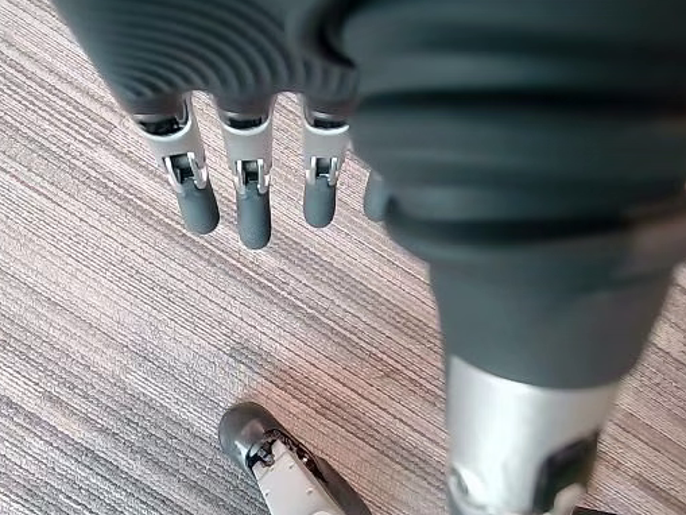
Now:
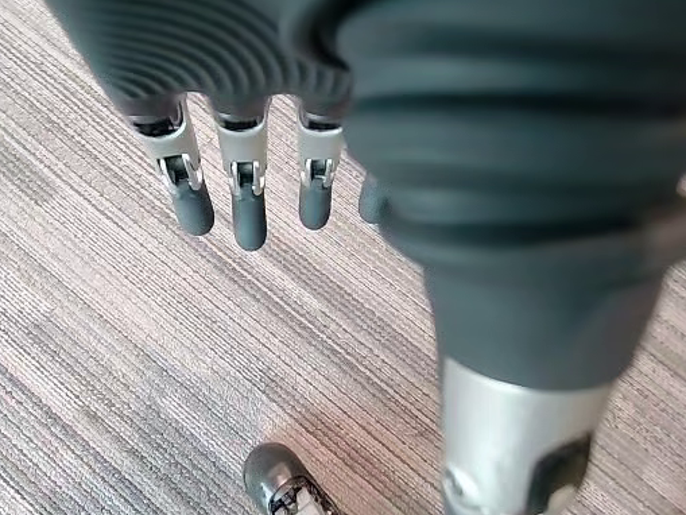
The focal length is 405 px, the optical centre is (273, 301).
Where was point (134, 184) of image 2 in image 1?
[63, 154]
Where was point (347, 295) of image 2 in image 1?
[304, 250]
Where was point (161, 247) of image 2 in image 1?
[102, 220]
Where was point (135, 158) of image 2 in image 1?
[61, 126]
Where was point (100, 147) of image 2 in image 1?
[20, 117]
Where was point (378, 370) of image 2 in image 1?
[340, 319]
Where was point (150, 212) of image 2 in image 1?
[85, 183]
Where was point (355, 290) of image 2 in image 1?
[311, 244]
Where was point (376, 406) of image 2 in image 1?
[342, 354]
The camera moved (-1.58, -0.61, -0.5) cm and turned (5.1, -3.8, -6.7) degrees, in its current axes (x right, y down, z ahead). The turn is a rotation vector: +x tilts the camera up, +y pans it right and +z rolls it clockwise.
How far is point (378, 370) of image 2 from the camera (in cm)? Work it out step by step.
In image 1: (340, 319)
Lens distortion: small
With the camera's turn undone = (340, 319) rotated by (-5.1, 3.8, 6.7) degrees = (364, 365)
Disparity in x = 364 - 378 = -14 px
Pixels from centre = 364 - 273 = 91 px
Depth = (focal length × move right - pixels from centre × move ahead) / disparity = (405 × (-1.58) - 91 × (-0.5)) / (-14) = (-639.9 - (-45.5)) / (-14) = -594.4 / (-14) = 42.5 cm
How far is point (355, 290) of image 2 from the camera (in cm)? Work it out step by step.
In image 1: (311, 244)
Lens distortion: small
With the camera's turn undone = (311, 244) rotated by (-5.1, 3.8, 6.7) degrees = (342, 286)
Disparity in x = 342 - 355 = -13 px
Pixels from centre = 342 - 273 = 69 px
Depth = (focal length × move right - pixels from centre × move ahead) / disparity = (405 × (-1.58) - 69 × (-0.5)) / (-13) = (-639.9 - (-34.5)) / (-13) = -605.4 / (-13) = 46.6 cm
